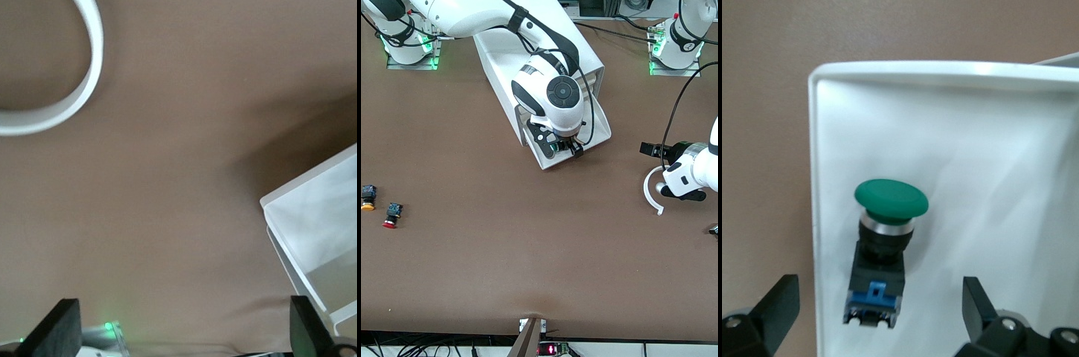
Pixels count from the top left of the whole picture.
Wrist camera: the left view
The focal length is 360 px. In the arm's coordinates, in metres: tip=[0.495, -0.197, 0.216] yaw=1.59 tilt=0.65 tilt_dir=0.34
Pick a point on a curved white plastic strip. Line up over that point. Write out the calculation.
Curved white plastic strip: pixel (87, 84)
Going straight down, the gripper lands at: (140, 88)
Gap right in the image ~ -0.044 m
Gap up in the image ~ 0.020 m
Image right, in the arm's axes = (cos(yaw), sin(yaw)) = (cos(1.59), sin(1.59)) = (-0.019, 1.000)
Image up, in the arm's axes = (-sin(yaw), cos(yaw)) = (-1.000, -0.019)
Move = gap right * image right + gap up * image up = -0.044 * (-0.019, 1.000) + 0.020 * (-1.000, -0.019) = (-0.019, -0.044) m
New position = tip + move = (0.495, -0.197) + (-0.019, -0.044) = (0.476, -0.241) m
Distance to move = sqrt((-0.019)**2 + (-0.044)**2) = 0.048 m
Lined up to begin with (within 0.02 m)? 0.048 >= 0.02, so no
